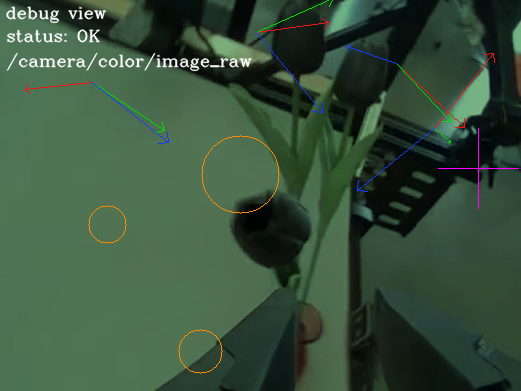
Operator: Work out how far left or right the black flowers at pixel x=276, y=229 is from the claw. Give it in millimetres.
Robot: left: 16
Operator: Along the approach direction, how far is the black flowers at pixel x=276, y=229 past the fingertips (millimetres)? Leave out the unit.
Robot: 70
